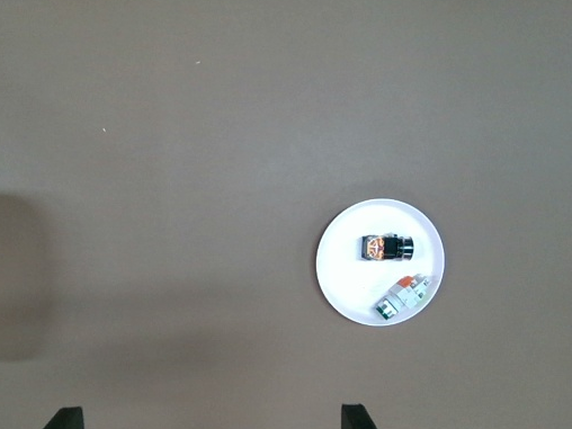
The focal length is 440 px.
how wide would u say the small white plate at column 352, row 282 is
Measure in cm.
18.6 cm

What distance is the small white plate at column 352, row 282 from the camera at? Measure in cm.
64.5 cm

